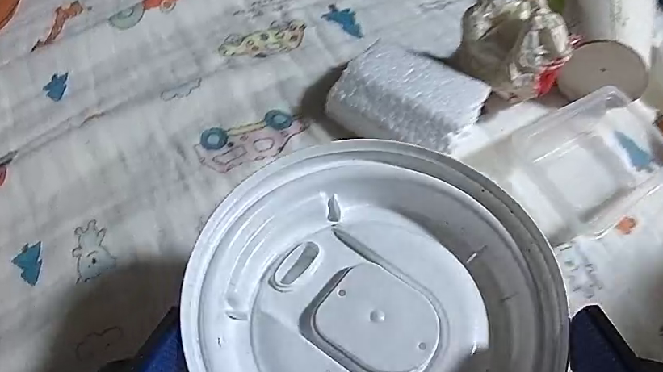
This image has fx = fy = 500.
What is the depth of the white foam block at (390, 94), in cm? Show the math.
Physical span ≈ 6.4 cm
Opposite edges: (340, 76), (473, 124)
Span in the image = sqrt((473 - 340)^2 + (124 - 76)^2) = 141 px
Depth = focal length * physical span / span in the image = 500 * 6.4 / 141 = 22.7 cm
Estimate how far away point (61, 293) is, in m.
0.17
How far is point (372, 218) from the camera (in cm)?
13.7
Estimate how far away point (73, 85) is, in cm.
22.9
